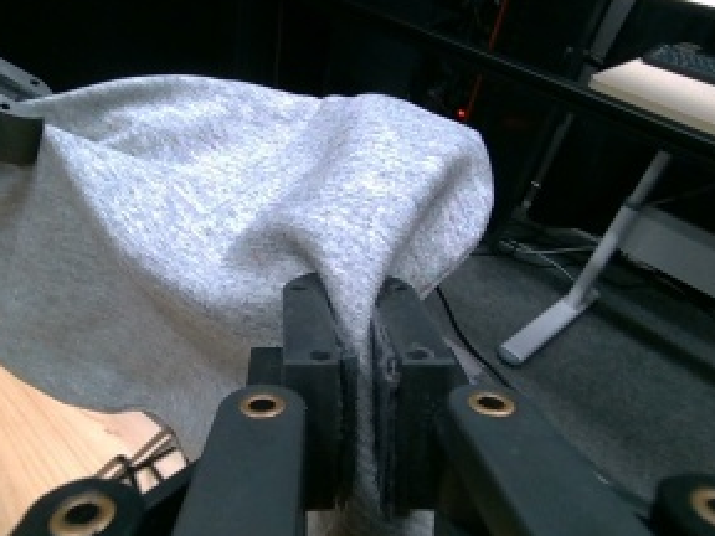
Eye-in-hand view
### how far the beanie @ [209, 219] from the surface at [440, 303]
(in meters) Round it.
Around 1.51 m, point to point.

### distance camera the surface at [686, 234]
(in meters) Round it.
It's 1.50 m away.

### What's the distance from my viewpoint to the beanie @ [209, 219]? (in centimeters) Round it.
16 cm from the camera.

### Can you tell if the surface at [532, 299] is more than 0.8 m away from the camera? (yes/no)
Yes

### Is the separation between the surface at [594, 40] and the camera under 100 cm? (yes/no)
No

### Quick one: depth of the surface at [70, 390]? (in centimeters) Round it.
The depth is 19 cm.

